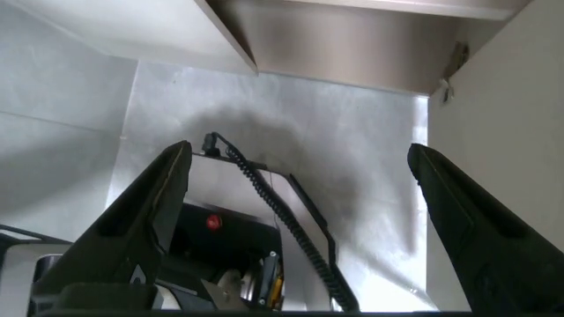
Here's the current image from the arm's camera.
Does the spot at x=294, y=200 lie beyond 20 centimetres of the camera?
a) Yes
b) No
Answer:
a
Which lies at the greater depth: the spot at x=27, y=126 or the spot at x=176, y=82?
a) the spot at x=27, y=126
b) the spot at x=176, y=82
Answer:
b
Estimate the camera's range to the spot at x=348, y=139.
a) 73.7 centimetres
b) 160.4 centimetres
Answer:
a
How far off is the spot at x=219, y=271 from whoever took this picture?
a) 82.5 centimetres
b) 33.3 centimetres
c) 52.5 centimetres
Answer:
c
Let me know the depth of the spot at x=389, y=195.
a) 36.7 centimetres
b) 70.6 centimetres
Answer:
b
